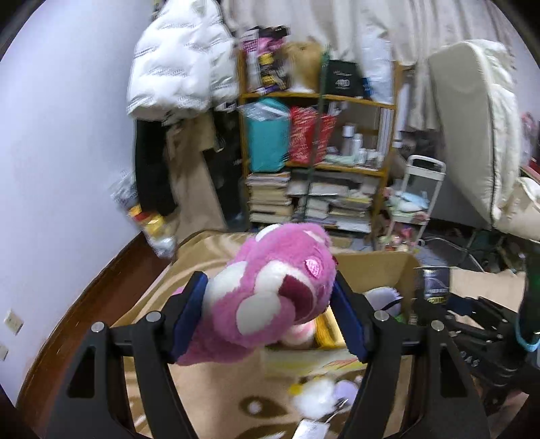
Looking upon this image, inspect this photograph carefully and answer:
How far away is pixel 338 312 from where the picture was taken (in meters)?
0.092

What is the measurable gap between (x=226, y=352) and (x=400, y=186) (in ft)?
3.283

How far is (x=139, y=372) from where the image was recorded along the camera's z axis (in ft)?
0.139

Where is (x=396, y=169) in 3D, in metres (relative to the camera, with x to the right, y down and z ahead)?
(0.597, -0.236, 0.812)

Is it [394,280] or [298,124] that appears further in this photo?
[298,124]

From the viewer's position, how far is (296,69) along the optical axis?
736mm

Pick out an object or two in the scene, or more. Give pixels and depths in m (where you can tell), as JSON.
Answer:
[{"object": "white fluffy plush", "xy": [318, 400]}, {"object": "pink plush bear", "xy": [277, 298], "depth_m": 0.083}, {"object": "open cardboard box", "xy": [372, 266], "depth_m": 0.296}]

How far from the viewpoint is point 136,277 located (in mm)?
969

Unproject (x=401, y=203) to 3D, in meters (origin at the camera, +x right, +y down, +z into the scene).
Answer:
(0.591, -0.073, 0.778)

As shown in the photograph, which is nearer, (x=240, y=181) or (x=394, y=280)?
(x=394, y=280)

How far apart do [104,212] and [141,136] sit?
43.8 cm

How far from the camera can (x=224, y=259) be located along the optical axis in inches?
17.90

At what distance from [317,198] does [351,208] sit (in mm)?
198

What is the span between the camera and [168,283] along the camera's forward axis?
0.402 metres

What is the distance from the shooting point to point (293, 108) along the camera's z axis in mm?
803

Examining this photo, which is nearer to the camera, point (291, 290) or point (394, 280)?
point (291, 290)

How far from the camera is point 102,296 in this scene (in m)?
0.797

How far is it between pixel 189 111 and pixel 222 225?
59.2 centimetres
